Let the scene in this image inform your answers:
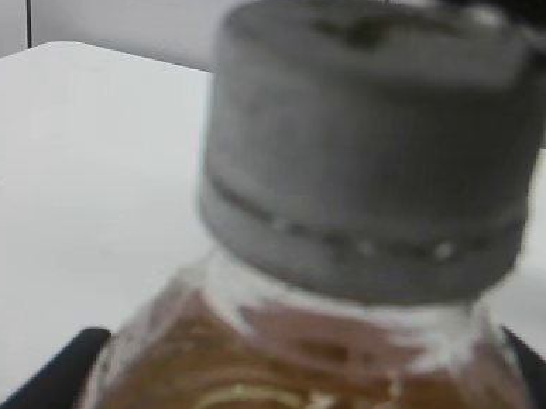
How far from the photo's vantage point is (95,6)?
0.609 m

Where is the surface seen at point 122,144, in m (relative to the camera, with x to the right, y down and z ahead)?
(-0.096, -0.038, 0.442)

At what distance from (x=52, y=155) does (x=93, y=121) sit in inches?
2.22

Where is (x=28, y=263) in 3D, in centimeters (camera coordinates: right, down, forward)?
(-11.3, 2.7, 32.4)

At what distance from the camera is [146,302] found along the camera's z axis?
0.301 meters

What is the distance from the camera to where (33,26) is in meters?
0.635

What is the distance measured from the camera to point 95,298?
1.010 feet

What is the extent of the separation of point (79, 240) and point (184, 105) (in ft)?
0.638

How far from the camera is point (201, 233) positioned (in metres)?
0.363

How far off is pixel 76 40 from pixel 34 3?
0.050 meters

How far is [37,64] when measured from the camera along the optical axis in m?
0.546

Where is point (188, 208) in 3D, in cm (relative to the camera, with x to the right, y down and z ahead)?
(-4.7, 0.2, 38.4)

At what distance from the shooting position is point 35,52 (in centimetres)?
56.8

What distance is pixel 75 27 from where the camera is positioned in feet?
2.045

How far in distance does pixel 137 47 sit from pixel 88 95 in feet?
0.400

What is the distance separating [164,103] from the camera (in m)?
0.511
